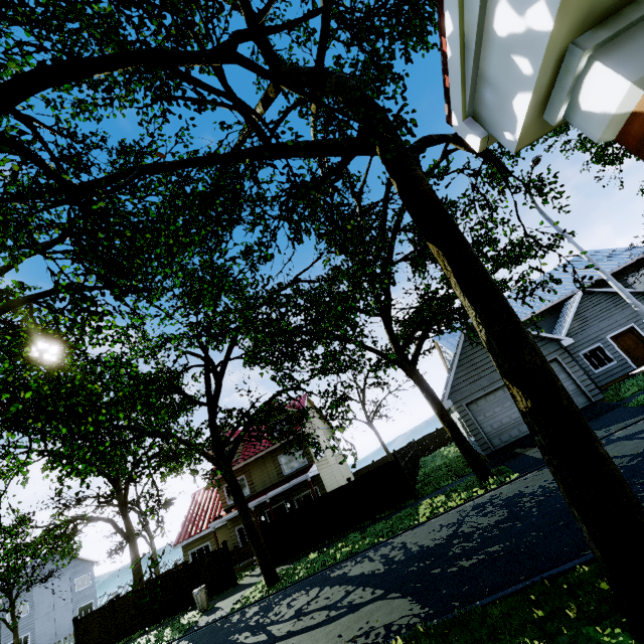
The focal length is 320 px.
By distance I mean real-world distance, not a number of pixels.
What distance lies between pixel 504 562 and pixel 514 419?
11.2 m

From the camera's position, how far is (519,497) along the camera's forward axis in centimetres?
946

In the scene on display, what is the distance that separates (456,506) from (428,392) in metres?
4.57

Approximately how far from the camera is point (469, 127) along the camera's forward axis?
109cm

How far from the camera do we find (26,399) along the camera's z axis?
962 centimetres

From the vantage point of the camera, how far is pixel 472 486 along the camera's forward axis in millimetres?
12766

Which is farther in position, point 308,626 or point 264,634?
point 264,634

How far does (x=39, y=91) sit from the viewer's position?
3.25 metres

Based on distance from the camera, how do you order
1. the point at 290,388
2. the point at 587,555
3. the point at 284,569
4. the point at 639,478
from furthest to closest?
the point at 290,388 > the point at 284,569 > the point at 639,478 > the point at 587,555

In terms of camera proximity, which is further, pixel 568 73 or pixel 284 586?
pixel 284 586

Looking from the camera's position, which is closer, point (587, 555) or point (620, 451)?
point (587, 555)

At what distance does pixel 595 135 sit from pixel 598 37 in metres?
0.21

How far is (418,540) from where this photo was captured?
10.2 meters

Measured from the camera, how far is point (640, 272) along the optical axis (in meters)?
22.8

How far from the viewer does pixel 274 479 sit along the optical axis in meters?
23.6

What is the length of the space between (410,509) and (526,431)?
6.84 m

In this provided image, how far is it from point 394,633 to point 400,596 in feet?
4.48

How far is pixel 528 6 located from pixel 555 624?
6239 millimetres

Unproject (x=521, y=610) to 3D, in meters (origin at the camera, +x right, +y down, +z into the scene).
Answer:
(2.97, 4.29, 4.79)

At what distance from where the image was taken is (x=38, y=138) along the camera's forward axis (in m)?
6.71

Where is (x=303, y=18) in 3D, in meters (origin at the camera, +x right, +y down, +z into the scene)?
(-0.25, -4.04, 4.29)

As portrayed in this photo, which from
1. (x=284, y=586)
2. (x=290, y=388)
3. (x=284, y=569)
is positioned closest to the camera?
(x=284, y=586)

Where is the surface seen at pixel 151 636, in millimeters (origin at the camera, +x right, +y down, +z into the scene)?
(-8343, 15381, 15750)
